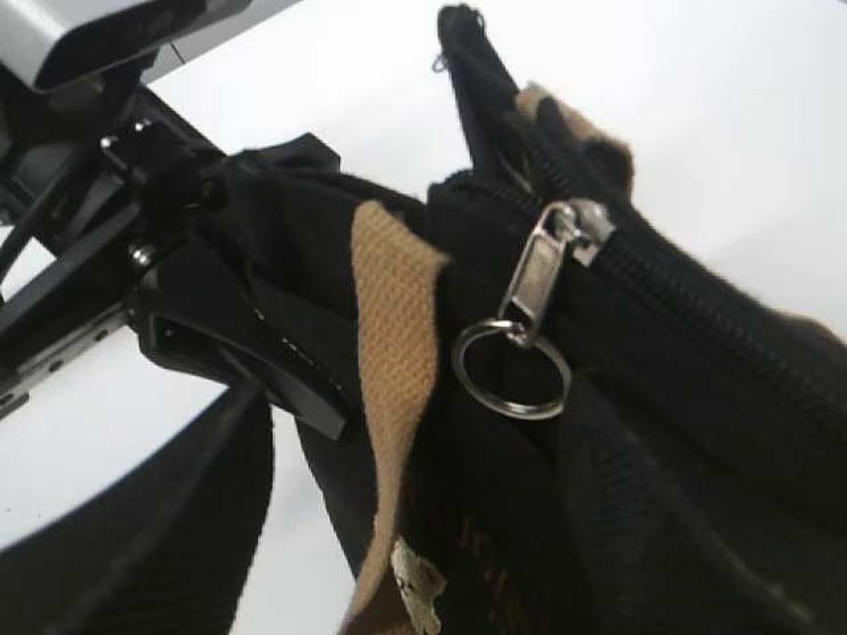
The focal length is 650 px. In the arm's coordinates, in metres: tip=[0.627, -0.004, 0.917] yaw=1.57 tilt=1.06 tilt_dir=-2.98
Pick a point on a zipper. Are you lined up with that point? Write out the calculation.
Zipper: pixel (543, 285)
Where the gripper would land if it went straight down: (533, 597)
Offset right in the image ~ 0.027 m
Offset up in the image ~ 0.013 m
Image right, in the arm's axes = (cos(yaw), sin(yaw)) = (cos(1.57), sin(1.57)) = (0.001, 1.000)
Image up, in the arm's axes = (-sin(yaw), cos(yaw)) = (-1.000, 0.001)
Move = offset right * image right + offset up * image up = 0.027 * (0.001, 1.000) + 0.013 * (-1.000, 0.001) = (-0.013, 0.027) m
New position = tip + move = (0.627, -0.004) + (-0.013, 0.027) = (0.614, 0.023) m
Distance to move = sqrt((-0.013)**2 + 0.027**2) = 0.030 m
Lined up (within 0.02 m)? 0.030 >= 0.02, so no
